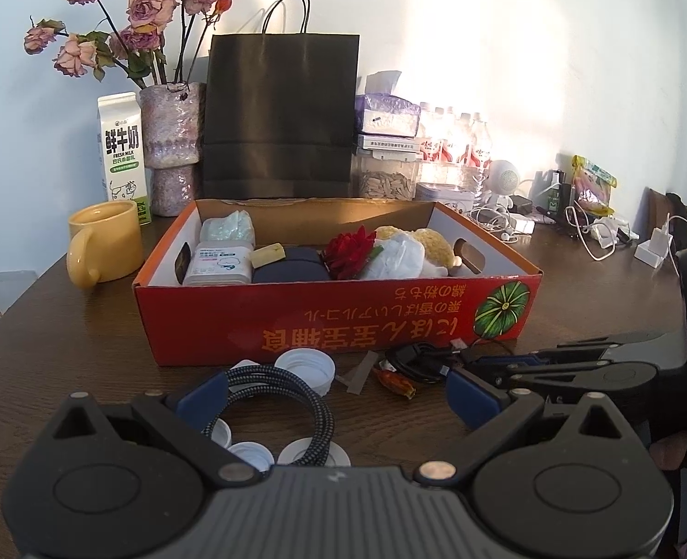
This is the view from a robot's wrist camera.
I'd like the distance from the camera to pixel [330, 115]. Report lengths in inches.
That's 20.5 in.
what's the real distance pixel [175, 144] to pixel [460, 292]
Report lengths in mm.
Estimated: 498 mm.
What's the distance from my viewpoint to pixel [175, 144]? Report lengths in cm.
It's 49.2 cm away.
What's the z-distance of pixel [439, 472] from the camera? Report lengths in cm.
5.7 cm or so.
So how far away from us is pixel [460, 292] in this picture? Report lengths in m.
It's 0.250 m away.
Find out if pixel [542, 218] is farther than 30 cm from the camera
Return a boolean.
True
